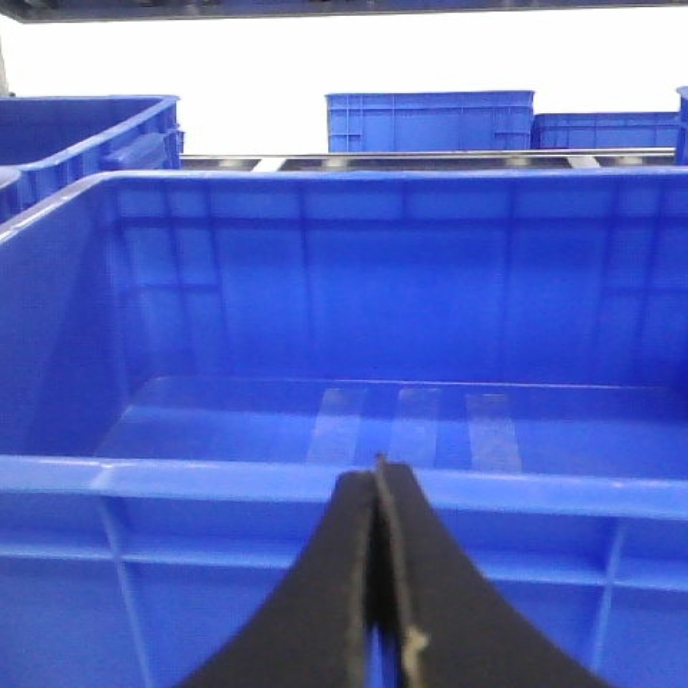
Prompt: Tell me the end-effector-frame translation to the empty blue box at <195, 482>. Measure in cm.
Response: 4.8 to the left, then 3.4 down, then 6.4 forward

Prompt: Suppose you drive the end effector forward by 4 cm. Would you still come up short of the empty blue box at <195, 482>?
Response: Yes.

